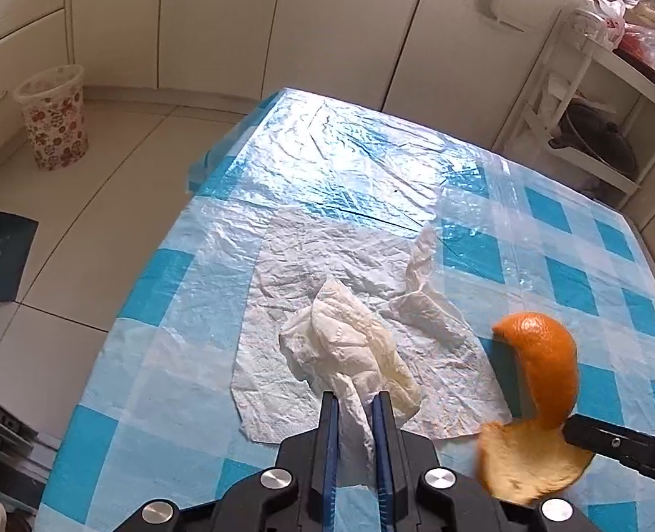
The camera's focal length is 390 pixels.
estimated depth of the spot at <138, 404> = 7 inches
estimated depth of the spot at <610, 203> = 36 inches
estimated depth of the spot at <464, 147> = 16 inches
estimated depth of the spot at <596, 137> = 33 inches
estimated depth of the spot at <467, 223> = 13 inches
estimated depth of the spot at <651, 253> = 30 inches
